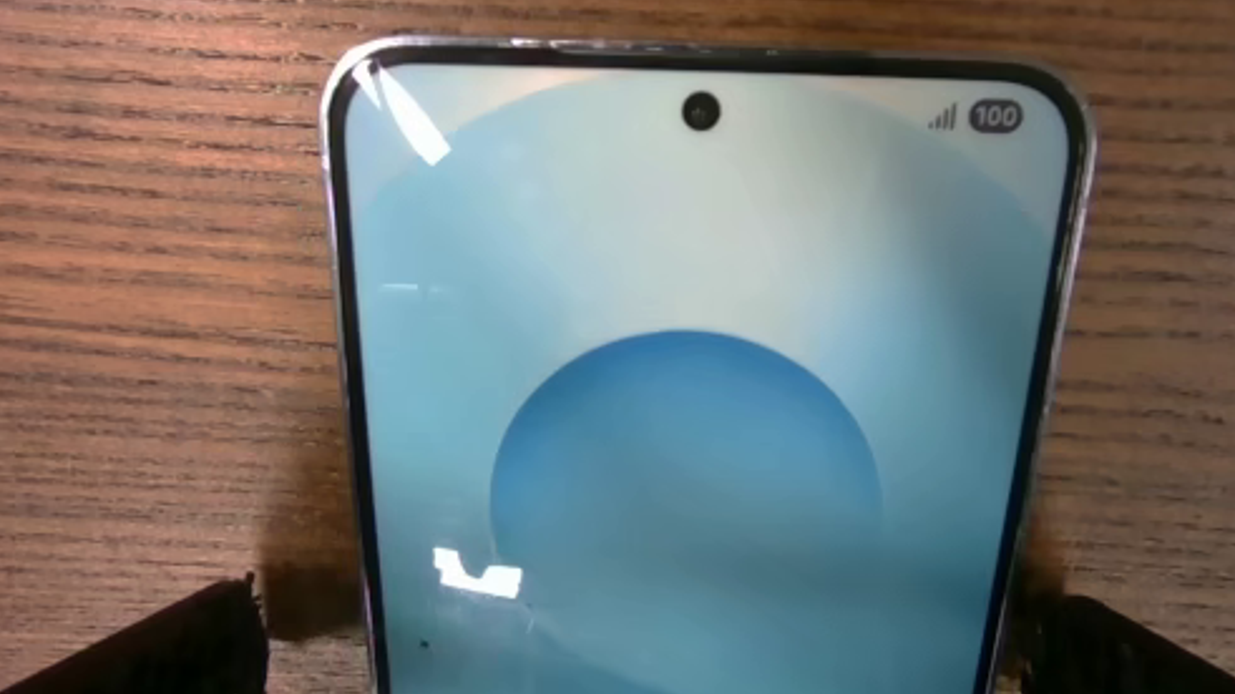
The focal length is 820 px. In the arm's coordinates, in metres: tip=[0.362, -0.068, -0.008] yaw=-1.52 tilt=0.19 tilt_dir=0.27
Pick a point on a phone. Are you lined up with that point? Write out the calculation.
Phone: pixel (697, 443)
Spot straight below the gripper: (652, 633)
Error right in the image: about 0.004 m
Error up in the image: about 0.025 m
Image right, in the arm's axes = (cos(yaw), sin(yaw)) = (cos(-1.52), sin(-1.52)) = (0.051, -0.999)
Image up, in the arm's axes = (-sin(yaw), cos(yaw)) = (0.999, 0.051)
Move = error right * image right + error up * image up = 0.004 * (0.051, -0.999) + 0.025 * (0.999, 0.051) = (0.025, -0.003) m
Target = tip + move = (0.362, -0.068) + (0.025, -0.003) = (0.387, -0.071) m
Length of the move = sqrt(0.025^2 + (-0.003)^2) = 0.025 m
Lined up (within 0.02 m)? 0.025 >= 0.02, so no
